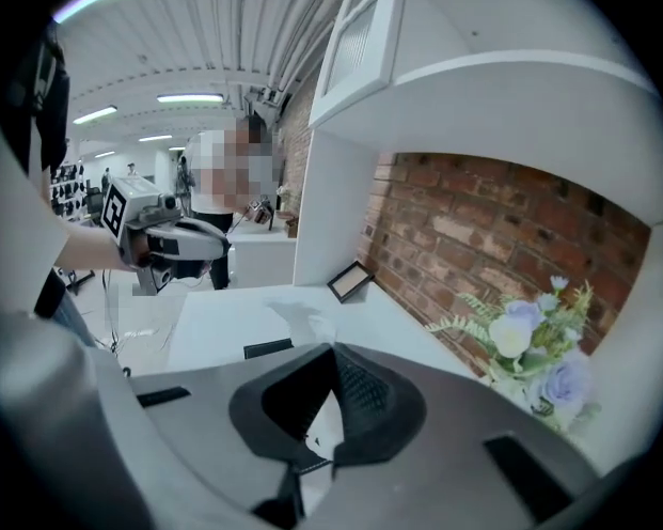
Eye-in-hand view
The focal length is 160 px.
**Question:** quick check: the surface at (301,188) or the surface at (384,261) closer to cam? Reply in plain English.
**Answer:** Of the surface at (301,188) and the surface at (384,261), the shallower in depth is the surface at (384,261).

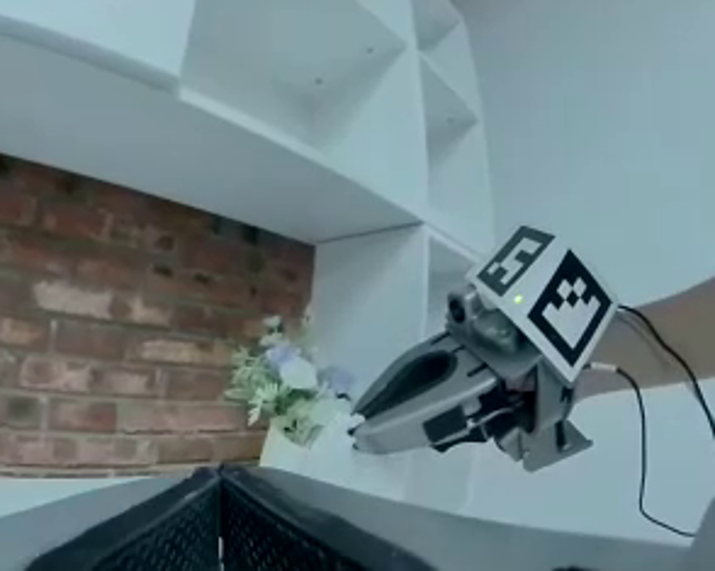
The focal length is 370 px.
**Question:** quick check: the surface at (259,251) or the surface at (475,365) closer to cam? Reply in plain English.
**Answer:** Of the surface at (259,251) and the surface at (475,365), the shallower in depth is the surface at (475,365).

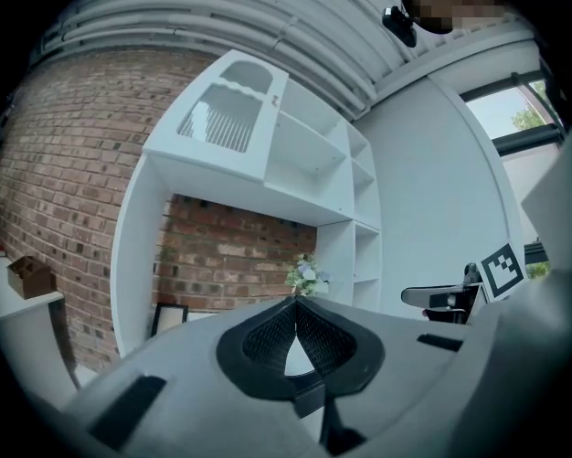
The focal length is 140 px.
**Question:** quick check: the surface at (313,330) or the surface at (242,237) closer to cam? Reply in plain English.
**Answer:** Of the surface at (313,330) and the surface at (242,237), the shallower in depth is the surface at (313,330).

